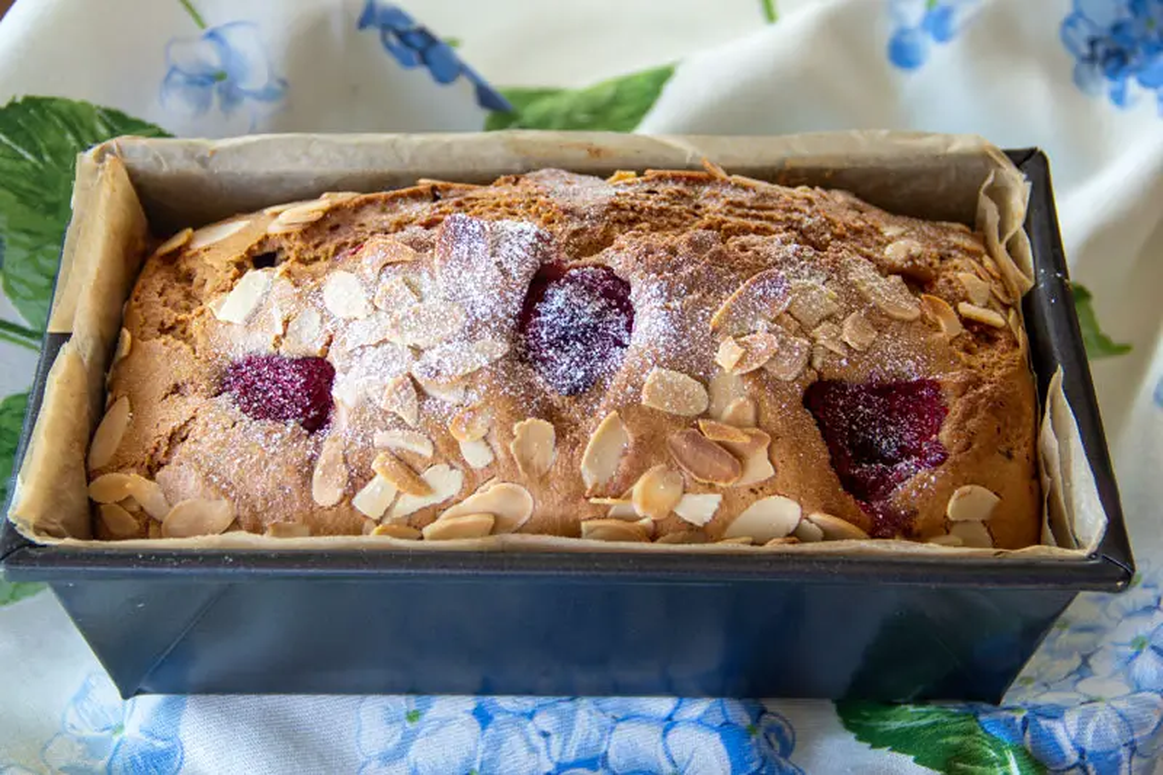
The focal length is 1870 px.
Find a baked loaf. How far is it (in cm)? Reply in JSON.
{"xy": [576, 372], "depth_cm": 39.3}
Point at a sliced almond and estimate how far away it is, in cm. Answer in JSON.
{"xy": [497, 506], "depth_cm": 38.3}
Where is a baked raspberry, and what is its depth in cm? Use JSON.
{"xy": [880, 436], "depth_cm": 39.5}
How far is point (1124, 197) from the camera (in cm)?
47.6
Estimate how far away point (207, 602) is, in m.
0.38
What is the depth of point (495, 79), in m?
0.52
